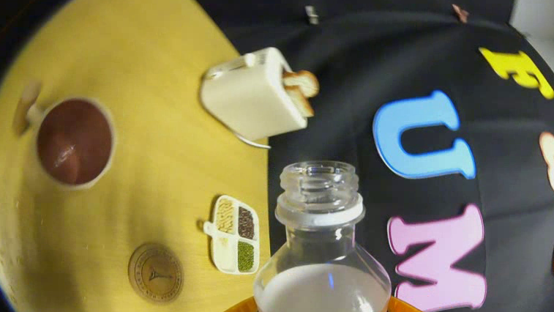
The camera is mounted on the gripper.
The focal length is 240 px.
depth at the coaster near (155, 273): 10.3 inches.
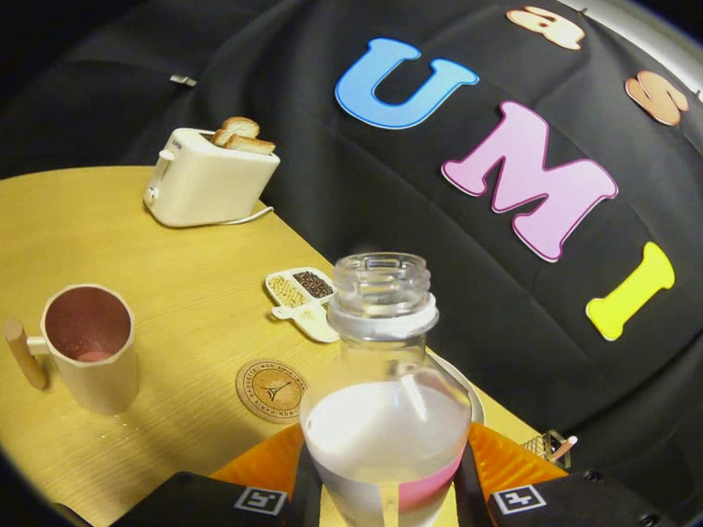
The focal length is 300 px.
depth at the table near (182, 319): 12.6 inches.
